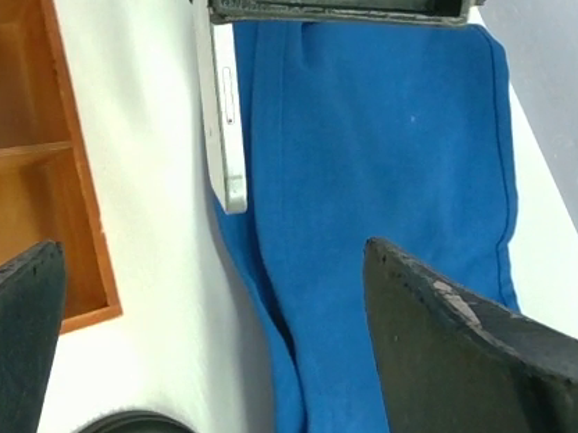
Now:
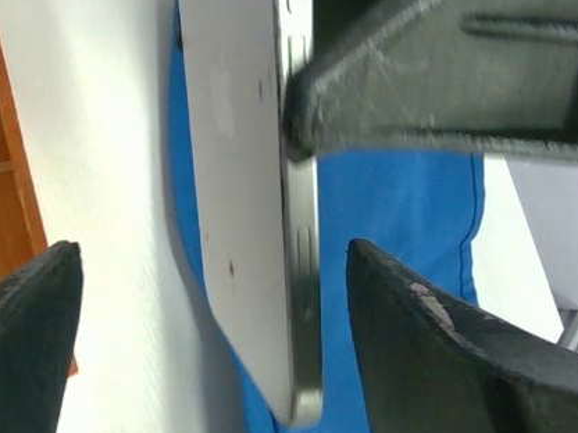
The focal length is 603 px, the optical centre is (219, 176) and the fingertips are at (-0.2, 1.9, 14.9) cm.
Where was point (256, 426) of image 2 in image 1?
[282, 383]
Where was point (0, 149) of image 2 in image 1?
[63, 131]
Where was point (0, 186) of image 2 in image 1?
[63, 161]
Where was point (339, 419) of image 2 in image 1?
[370, 396]
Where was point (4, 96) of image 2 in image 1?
[66, 90]
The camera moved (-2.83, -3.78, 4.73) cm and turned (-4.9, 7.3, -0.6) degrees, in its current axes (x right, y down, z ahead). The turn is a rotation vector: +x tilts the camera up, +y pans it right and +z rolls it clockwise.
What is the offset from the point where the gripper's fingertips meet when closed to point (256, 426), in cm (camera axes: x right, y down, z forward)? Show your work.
In image 1: (282, 383)
Lens distortion: small
Corrected for the turn = (282, 383) rotated by (4.9, -7.3, 0.6) degrees = (202, 326)
Parallax in y = 326 - 426 = -100 px
Pixels from centre = 326 - 176 = 150 px
Depth = (focal length × move down - pixels from centre × move ahead) / parallax = (603 × (-3.78) - 150 × 4.73) / (-100) = (-2279.34 - 709.5) / (-100) = -2988.84 / (-100) = 29.9 cm
Right of the camera = (x - centre x) × depth / focal length = (256 - 219) × 29.9 / 603 = 1.8 cm
Down from the camera = (y - centre y) × depth / focal length = (426 - 176) × 29.9 / 603 = 12.4 cm
From the fingertips = (right, down, depth) - fingertips = (1.8, 12.4, 29.9) - (-0.2, 1.9, 14.9) = (2.0, 10.5, 15.0) cm
Between the fingers? no
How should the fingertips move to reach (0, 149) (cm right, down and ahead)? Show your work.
In image 1: (63, 131)
Lens distortion: small
Corrected for the turn = (63, 131) rotated by (4.9, -7.3, 0.6) degrees = (-24, 73)
Parallax in y = 73 - 149 = -76 px
Pixels from centre = 73 - 176 = -103 px
Depth = (focal length × move down - pixels from centre × move ahead) / parallax = (603 × (-3.78) - (-103) × 4.73) / (-76) = (-2279.34 - (-487.19)) / (-76) = -1792.15 / (-76) = 23.6 cm
Right of the camera = (x - centre x) × depth / focal length = (0 - 219) × 23.6 / 603 = -8.6 cm
Down from the camera = (y - centre y) × depth / focal length = (149 - 176) × 23.6 / 603 = -1.1 cm
From the fingertips = (right, down, depth) - fingertips = (-8.6, -1.1, 23.6) - (-0.2, 1.9, 14.9) = (-8.4, -3.0, 8.7) cm
Between the fingers? no
